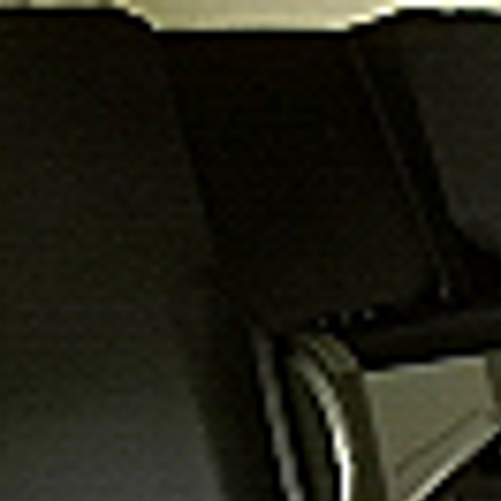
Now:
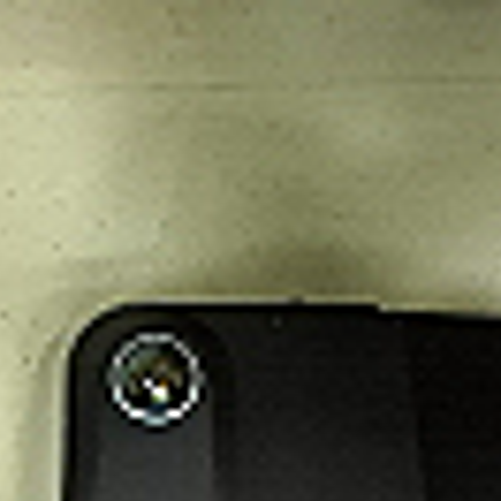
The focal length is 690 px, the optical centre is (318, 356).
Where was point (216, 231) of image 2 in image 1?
out of view
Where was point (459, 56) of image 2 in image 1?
out of view
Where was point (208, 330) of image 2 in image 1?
out of view
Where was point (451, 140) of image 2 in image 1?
out of view
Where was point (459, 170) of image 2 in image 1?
out of view
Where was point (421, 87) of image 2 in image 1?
out of view
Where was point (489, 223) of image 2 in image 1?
out of view
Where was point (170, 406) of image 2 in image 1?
out of view
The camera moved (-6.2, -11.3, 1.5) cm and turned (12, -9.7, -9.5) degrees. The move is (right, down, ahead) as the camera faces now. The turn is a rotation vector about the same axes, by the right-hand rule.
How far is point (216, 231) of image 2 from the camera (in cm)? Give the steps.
In image 1: out of view, so can't triangulate
Depth ≈ 80.7 cm
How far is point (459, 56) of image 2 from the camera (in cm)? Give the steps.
In image 1: out of view, so can't triangulate
Depth ≈ 95.0 cm
